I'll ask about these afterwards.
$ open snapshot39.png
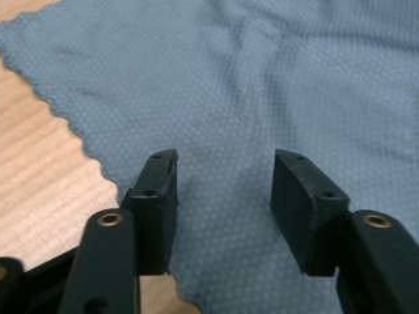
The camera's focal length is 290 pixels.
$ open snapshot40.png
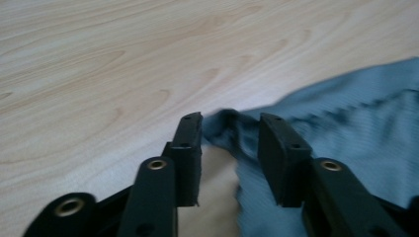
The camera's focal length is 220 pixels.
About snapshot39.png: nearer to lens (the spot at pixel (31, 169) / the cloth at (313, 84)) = the spot at pixel (31, 169)
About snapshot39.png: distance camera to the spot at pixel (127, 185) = 113mm
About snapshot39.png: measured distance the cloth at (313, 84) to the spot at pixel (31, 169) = 133mm
